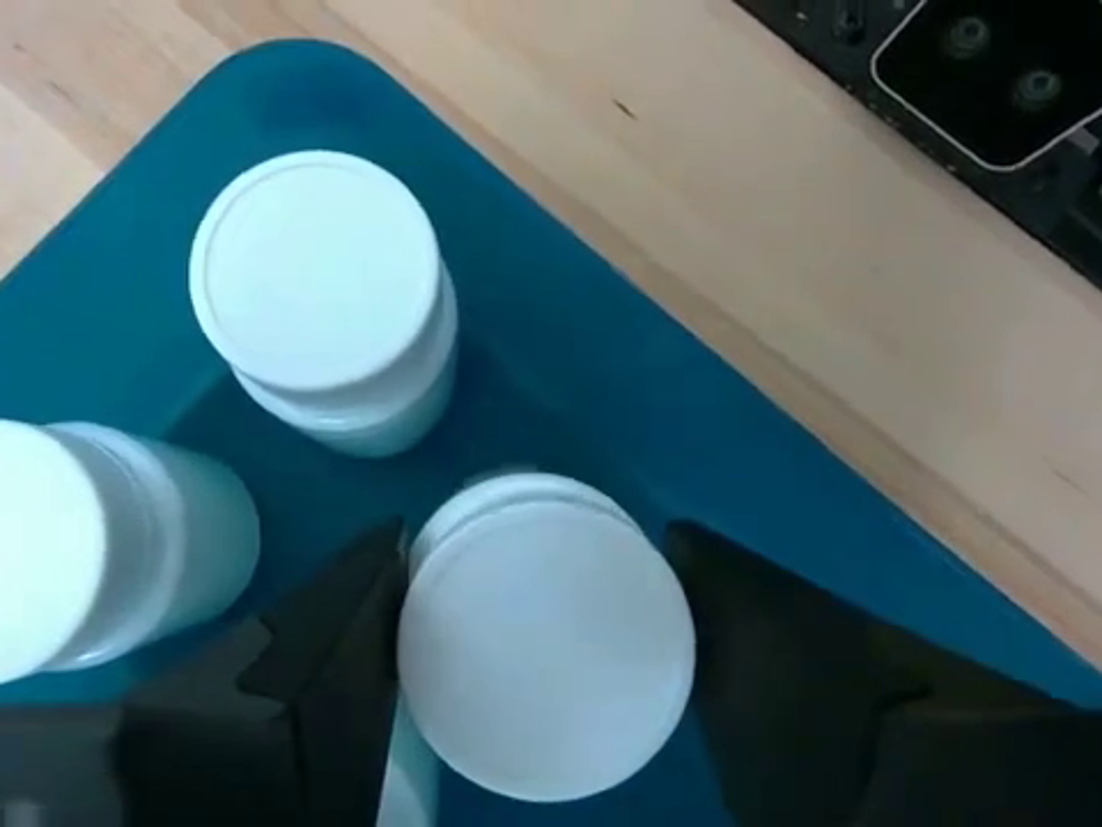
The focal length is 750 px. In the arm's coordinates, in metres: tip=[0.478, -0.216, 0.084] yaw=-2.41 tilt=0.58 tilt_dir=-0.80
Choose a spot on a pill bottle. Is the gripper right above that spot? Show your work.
Pill bottle: at (549, 637)
Spot straight below the gripper: (539, 550)
Gap right in the image ≈ -0.001 m
Gap up in the image ≈ -0.011 m
Image right, in the arm's axes = (cos(yaw), sin(yaw)) = (cos(-2.41), sin(-2.41)) = (-0.744, -0.668)
Image up, in the arm's axes = (-sin(yaw), cos(yaw)) = (0.668, -0.744)
Move = gap right * image right + gap up * image up = -0.001 * (-0.744, -0.668) + (-0.011) * (0.668, -0.744) = (-0.007, 0.009) m
Target = tip + move = (0.478, -0.216) + (-0.007, 0.009) = (0.471, -0.207) m
Length of the move = sqrt((-0.007)^2 + 0.009^2) = 0.011 m
Lined up (within 0.02 m)? 0.011 < 0.02, so yes
